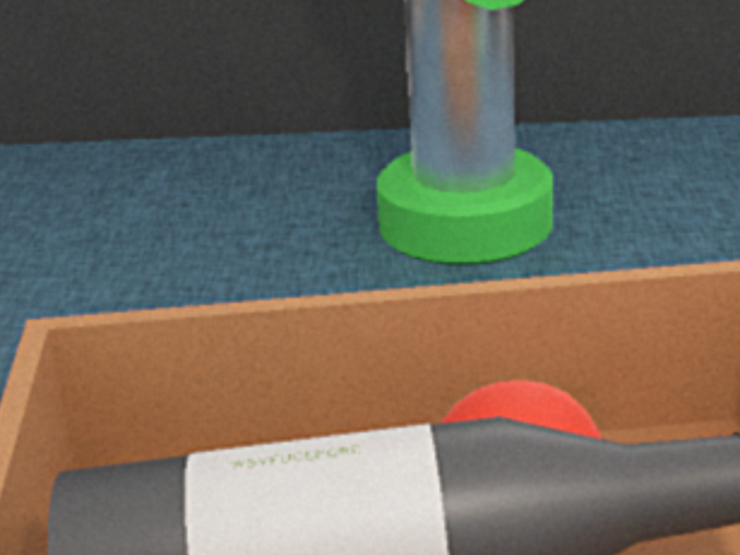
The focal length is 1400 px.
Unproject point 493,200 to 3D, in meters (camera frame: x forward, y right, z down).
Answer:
(0.733, 0.065, -0.040)

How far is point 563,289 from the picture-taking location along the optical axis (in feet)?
1.830

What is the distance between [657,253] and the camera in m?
0.744

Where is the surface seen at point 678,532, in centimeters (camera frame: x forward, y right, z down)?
(43.4, 9.8, 8.1)

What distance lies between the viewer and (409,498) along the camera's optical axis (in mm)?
415

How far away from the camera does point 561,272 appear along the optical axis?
73.1 cm

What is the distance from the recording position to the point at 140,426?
574 mm

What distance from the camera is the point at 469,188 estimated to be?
2.437 ft

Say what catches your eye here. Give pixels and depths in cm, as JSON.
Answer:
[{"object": "bottle", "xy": [380, 527], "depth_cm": 41.2}]

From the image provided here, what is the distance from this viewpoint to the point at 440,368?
0.571 metres

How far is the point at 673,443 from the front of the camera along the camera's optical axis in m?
0.439
